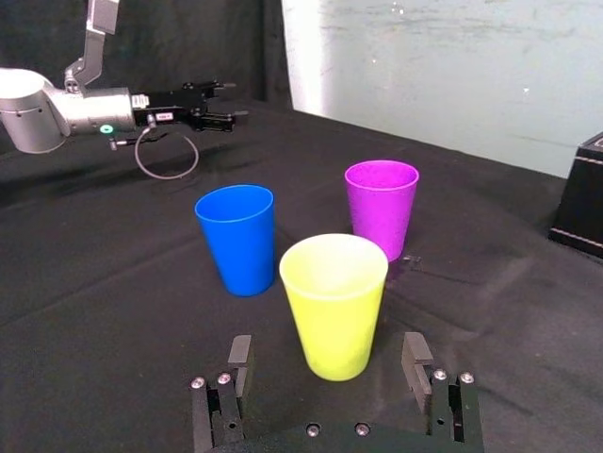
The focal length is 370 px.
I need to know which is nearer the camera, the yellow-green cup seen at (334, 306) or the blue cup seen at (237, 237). The yellow-green cup, it seems.
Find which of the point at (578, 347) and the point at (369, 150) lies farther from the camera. Looks like the point at (369, 150).
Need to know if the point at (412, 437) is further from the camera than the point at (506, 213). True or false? False
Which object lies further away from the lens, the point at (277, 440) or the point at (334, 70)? The point at (334, 70) is further away.
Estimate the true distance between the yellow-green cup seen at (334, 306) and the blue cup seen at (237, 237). Estimated: 11.2 cm.
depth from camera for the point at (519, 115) Estimated at 73.0 cm.
